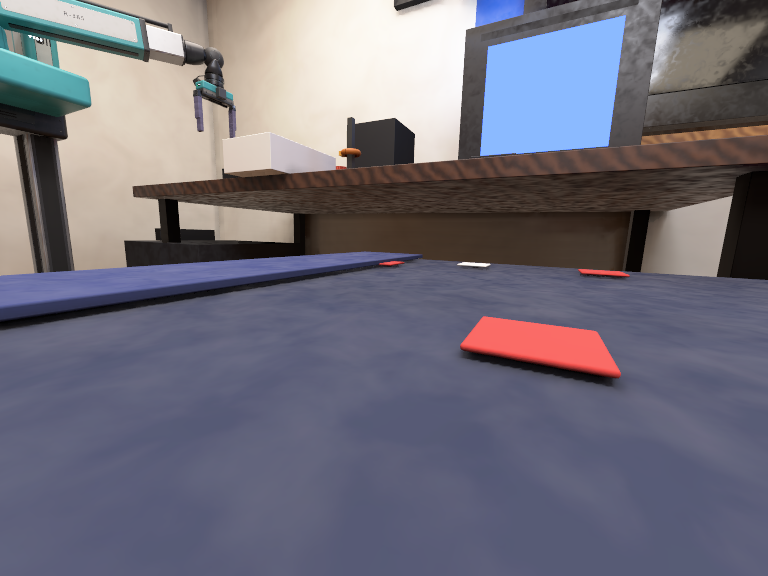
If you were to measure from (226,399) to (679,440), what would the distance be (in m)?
0.157

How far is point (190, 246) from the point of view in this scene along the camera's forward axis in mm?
1459

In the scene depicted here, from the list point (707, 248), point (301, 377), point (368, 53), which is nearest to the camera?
point (301, 377)

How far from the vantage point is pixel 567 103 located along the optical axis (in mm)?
1142

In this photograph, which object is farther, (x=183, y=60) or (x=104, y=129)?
(x=104, y=129)

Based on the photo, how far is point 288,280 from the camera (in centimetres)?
42.5

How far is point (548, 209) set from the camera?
1549mm

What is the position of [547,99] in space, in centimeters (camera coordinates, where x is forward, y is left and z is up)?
(116.7, -60.3, 69.6)

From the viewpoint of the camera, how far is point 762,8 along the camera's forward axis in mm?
1207

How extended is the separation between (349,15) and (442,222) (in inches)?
58.30

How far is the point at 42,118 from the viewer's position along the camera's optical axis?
1.088 m

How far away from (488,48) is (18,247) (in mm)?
2629

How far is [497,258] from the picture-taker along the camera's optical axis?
1.840 meters

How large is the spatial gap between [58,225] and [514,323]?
5.386 feet

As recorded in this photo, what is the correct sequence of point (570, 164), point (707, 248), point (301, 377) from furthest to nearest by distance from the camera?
point (707, 248), point (570, 164), point (301, 377)

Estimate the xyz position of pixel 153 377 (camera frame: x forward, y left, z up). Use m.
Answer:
(0.136, 0.099, -0.039)

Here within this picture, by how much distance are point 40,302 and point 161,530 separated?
229 millimetres

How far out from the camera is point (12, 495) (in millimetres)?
75

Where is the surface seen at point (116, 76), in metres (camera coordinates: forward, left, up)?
(2.105, 1.781, 1.408)

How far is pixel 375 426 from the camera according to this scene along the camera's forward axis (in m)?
0.106

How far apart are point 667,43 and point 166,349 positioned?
2057 mm

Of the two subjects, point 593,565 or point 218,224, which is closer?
point 593,565

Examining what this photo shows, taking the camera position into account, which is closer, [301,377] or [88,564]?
[88,564]
